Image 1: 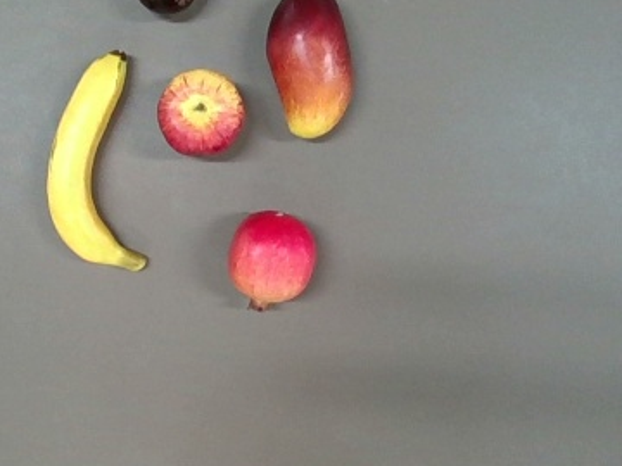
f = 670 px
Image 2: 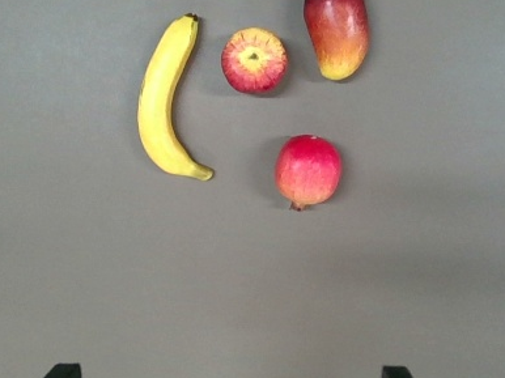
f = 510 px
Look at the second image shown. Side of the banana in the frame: left.
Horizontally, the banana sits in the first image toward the left.
